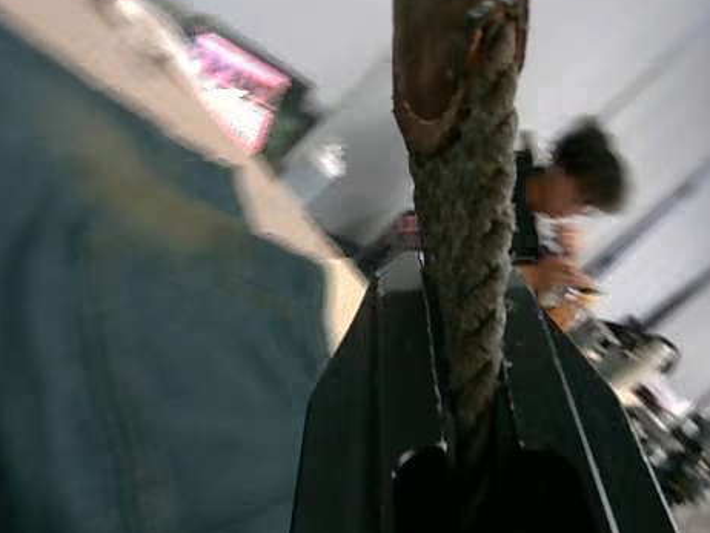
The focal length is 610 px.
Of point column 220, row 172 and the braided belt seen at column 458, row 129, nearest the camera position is the braided belt seen at column 458, row 129.
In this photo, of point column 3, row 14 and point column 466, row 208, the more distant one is point column 3, row 14.
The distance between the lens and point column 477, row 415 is 6.3 centimeters.
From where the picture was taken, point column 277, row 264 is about 44.0 centimeters away.
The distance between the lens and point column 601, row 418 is 6.1 centimeters.
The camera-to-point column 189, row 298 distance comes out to 32.2 centimeters.
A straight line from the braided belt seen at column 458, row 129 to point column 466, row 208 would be 0.9 centimeters long.
